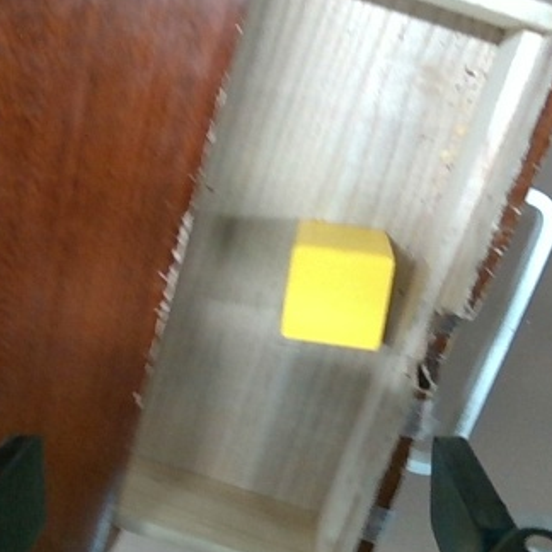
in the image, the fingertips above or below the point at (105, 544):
above
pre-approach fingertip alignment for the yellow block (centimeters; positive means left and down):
[-3.9, -2.4]
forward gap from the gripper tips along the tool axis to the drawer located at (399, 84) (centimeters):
18.8
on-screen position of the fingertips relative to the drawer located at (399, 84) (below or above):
below
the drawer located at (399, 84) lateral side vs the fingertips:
right
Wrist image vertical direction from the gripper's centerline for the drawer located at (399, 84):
up
